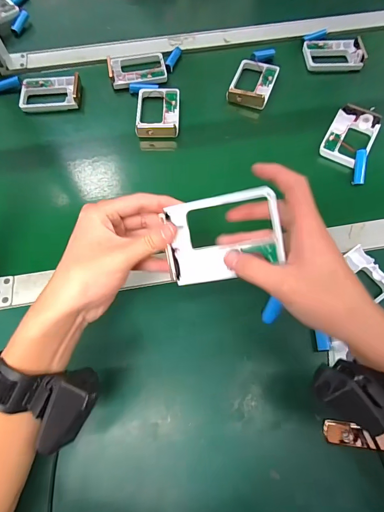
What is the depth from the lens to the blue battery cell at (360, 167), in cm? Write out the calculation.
Edge pixels: (362, 149), (357, 185)
Actual span across the line of sight ≈ 5.3 cm
Apparent span = sqrt((362 - 357)^2 + (185 - 149)^2) = 36 px
Focal length ≈ 330 px
Depth = focal length * actual span / apparent span = 330 * 5.3 / 36 = 48.6 cm
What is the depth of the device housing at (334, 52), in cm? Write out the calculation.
Edge pixels: (303, 58), (366, 53)
Actual span across the line of sight ≈ 11.4 cm
Apparent span = sqrt((366 - 303)^2 + (58 - 53)^2) = 63 px
Depth = focal length * actual span / apparent span = 330 * 11.4 / 63 = 59.7 cm
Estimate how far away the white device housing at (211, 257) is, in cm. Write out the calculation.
Edge pixels: (165, 251), (281, 226)
Actual span across the line of sight ≈ 10.0 cm
Apparent span = sqrt((281 - 165)^2 + (251 - 226)^2) = 119 px
Depth = focal length * actual span / apparent span = 330 * 10.0 / 119 = 27.7 cm
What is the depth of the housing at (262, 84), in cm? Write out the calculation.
Edge pixels: (261, 62), (243, 107)
Actual span across the line of sight ≈ 8.1 cm
Apparent span = sqrt((261 - 243)^2 + (107 - 62)^2) = 48 px
Depth = focal length * actual span / apparent span = 330 * 8.1 / 48 = 55.7 cm
